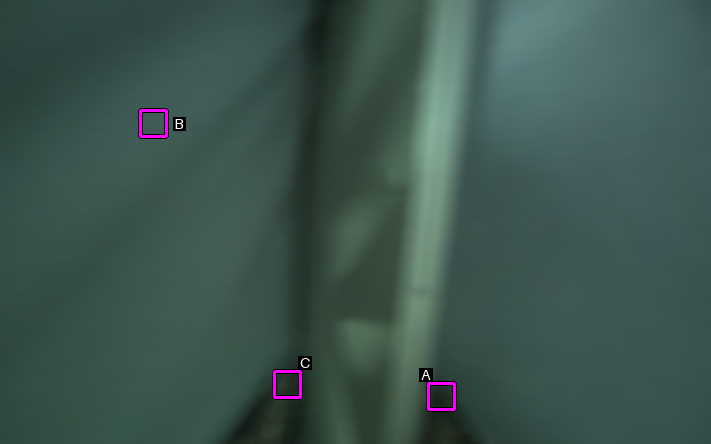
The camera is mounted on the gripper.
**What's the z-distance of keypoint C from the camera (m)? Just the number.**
0.085

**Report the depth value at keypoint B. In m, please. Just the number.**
0.061

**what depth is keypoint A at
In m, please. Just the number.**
0.067

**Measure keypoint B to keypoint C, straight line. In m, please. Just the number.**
0.082

